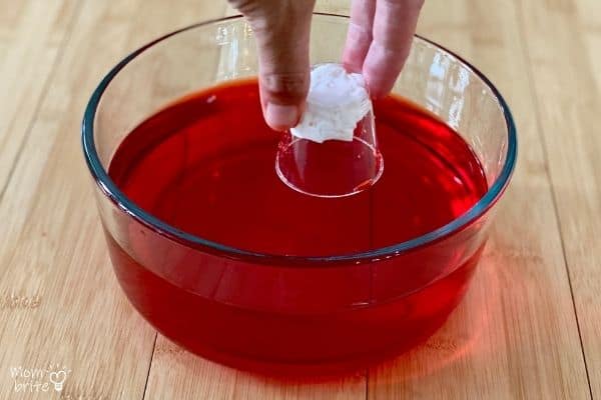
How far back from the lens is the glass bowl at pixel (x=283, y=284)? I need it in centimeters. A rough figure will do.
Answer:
Roughly 57 centimeters
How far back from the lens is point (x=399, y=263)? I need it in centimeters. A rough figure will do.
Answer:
Roughly 57 centimeters
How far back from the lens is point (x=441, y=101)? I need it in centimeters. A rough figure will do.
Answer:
Roughly 71 centimeters
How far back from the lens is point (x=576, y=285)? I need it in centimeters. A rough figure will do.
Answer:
Roughly 66 centimeters
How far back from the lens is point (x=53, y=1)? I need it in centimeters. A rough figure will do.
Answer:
Roughly 84 centimeters
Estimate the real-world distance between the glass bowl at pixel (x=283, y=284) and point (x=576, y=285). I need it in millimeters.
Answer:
Roughly 172 millimeters
